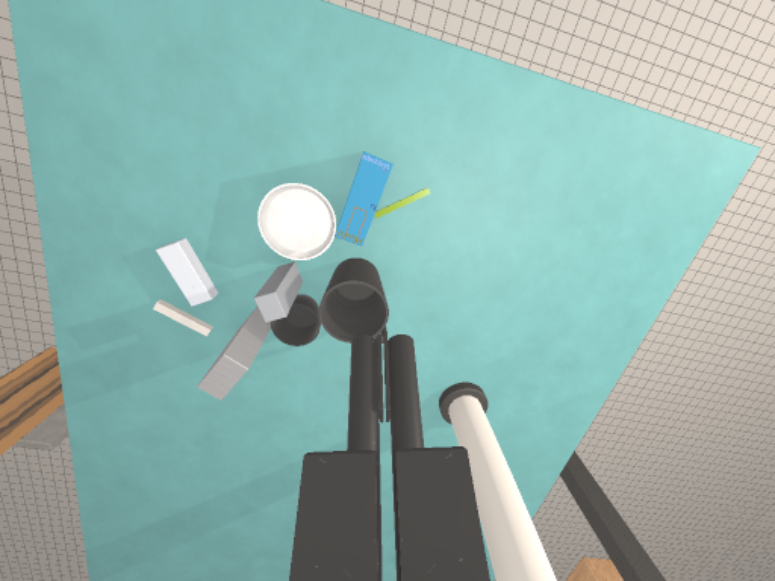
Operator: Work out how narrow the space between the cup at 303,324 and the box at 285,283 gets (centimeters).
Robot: Roughly 0.9 cm.
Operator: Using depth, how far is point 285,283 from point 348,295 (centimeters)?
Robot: Roughly 12.0 cm.
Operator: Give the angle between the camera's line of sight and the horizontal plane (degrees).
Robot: Roughly 67°.
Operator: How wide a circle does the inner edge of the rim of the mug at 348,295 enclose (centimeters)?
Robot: Roughly 8.1 cm.
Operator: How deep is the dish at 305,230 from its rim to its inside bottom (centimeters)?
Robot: Roughly 1.3 cm.
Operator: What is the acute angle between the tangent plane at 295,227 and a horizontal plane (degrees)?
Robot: Roughly 0°.
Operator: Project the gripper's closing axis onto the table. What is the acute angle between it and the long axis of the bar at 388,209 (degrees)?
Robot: Roughly 23°.
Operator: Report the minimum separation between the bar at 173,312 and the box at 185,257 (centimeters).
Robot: Roughly 3.2 cm.
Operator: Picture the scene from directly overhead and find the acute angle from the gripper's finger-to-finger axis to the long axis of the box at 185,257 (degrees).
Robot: Roughly 73°.
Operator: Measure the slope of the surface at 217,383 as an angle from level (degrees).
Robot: Roughly 0°.
